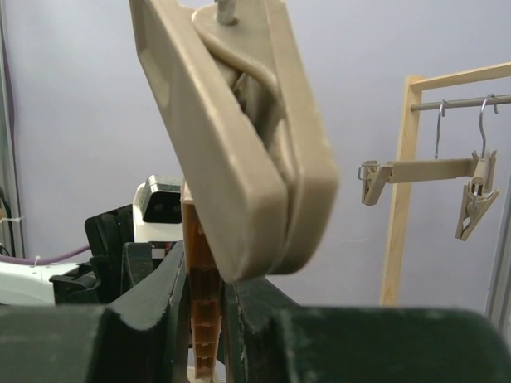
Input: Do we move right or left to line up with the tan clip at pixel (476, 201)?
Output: Right.
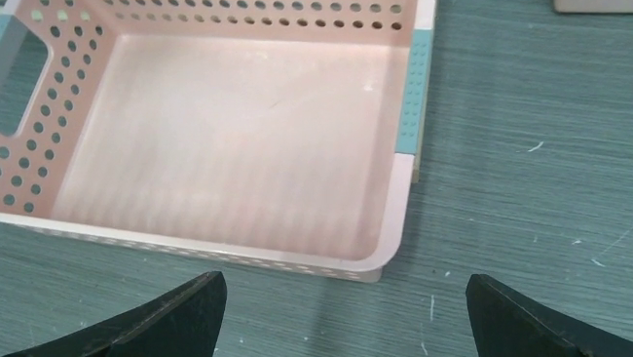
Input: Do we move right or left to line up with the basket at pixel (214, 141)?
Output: Left.
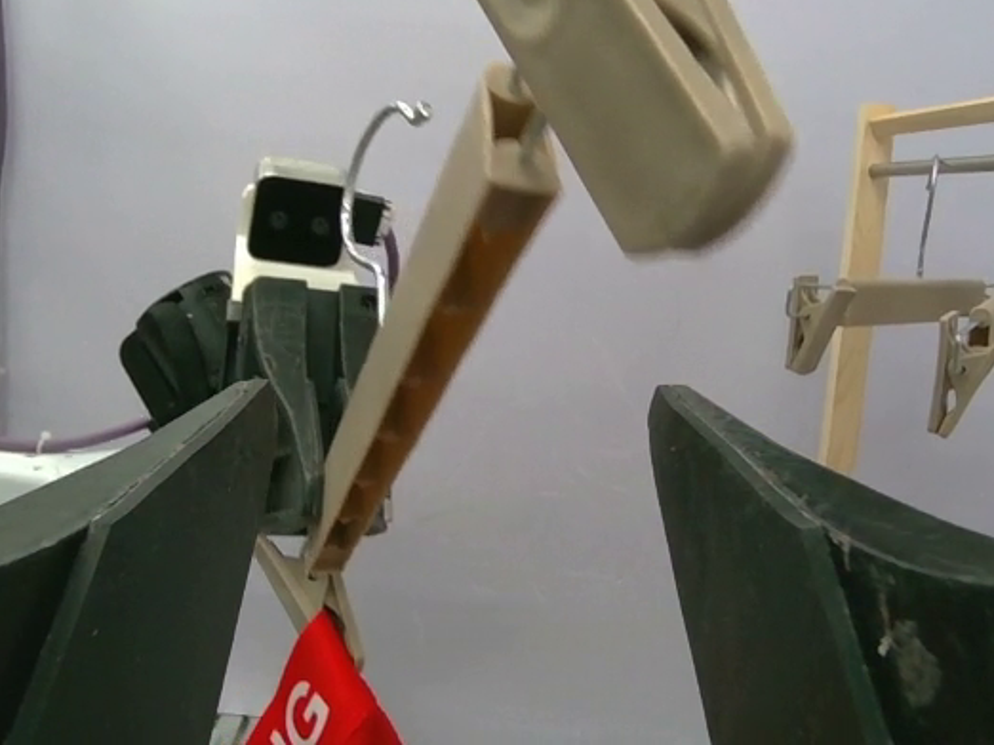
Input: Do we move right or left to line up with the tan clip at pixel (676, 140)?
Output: Right.
